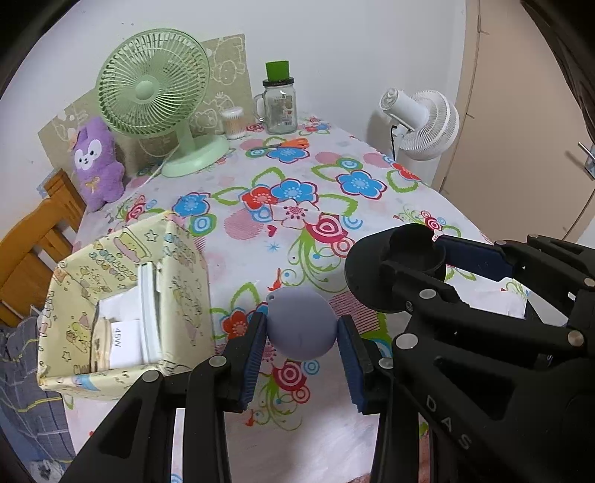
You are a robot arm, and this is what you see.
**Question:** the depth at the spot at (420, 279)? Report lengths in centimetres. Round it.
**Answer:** 9 centimetres

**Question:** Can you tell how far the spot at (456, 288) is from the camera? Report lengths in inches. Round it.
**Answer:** 9 inches

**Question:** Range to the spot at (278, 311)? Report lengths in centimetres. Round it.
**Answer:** 12 centimetres

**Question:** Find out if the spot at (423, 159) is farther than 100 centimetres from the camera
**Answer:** No

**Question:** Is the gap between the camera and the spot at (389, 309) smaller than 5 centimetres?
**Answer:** No

